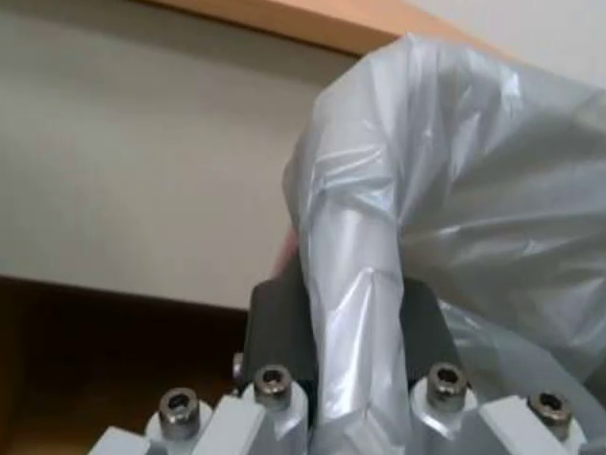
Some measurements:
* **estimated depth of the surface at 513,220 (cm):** 13.6
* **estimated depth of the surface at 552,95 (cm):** 12.0
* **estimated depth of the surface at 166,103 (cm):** 27.1
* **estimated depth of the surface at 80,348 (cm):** 57.0
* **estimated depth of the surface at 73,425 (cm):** 49.1
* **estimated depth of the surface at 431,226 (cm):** 13.5
